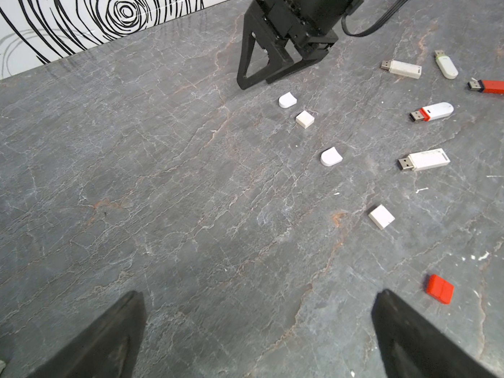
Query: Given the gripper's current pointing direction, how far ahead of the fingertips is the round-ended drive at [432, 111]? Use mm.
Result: 240 mm
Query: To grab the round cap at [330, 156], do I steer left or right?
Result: right
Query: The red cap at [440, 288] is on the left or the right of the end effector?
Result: right
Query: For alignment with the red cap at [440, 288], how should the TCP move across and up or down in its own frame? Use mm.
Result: 158 mm right and 97 mm down
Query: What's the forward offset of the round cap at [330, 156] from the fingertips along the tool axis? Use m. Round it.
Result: 0.19 m
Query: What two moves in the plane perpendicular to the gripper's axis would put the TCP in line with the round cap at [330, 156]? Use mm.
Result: 85 mm right and 33 mm down
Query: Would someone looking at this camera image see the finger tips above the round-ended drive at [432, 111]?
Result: nope
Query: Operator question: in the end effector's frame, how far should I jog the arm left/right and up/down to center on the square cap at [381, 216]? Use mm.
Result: 124 mm right and 66 mm down
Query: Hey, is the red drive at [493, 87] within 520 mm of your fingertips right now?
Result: yep
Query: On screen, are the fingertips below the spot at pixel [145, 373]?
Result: nope
